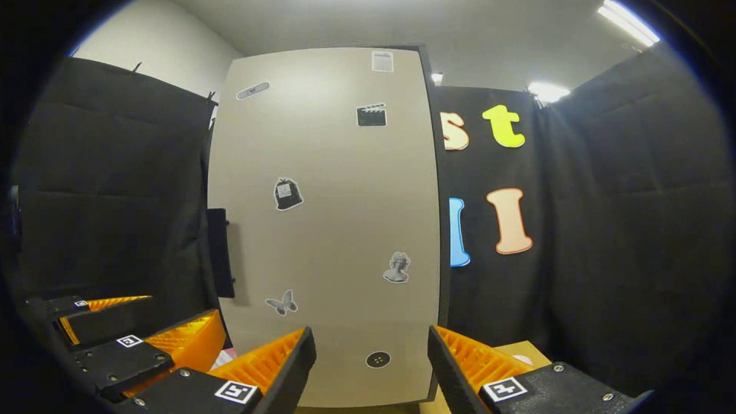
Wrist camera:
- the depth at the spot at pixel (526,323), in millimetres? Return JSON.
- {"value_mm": 721}
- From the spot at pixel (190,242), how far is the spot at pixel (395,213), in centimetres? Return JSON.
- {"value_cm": 90.8}
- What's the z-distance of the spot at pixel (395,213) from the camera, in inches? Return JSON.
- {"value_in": 12.5}
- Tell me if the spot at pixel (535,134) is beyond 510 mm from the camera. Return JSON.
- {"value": true}
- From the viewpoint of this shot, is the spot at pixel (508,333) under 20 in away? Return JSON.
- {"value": false}
